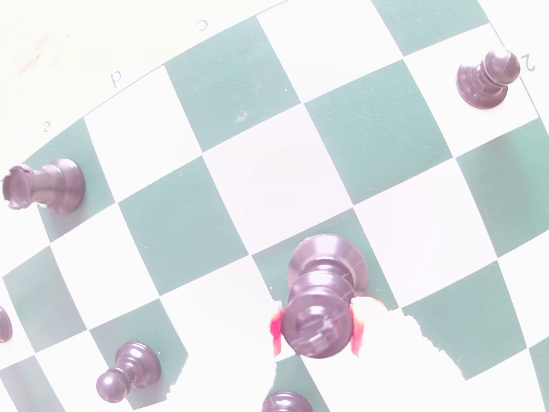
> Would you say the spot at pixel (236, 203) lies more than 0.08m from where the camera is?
yep
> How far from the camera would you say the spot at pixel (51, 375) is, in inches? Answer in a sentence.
In this image, the depth of the spot at pixel (51, 375) is roughly 7.0in.
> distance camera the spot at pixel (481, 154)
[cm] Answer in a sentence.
The distance from the camera to the spot at pixel (481, 154) is 14.9cm.
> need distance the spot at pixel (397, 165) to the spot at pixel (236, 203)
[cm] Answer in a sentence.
The distance separating the spot at pixel (397, 165) and the spot at pixel (236, 203) is roughly 5.5cm.
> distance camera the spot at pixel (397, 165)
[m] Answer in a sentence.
From where the picture was taken, the spot at pixel (397, 165) is about 0.153m away.
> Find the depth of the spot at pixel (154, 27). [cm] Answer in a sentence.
From where the picture was taken, the spot at pixel (154, 27) is about 16.5cm away.
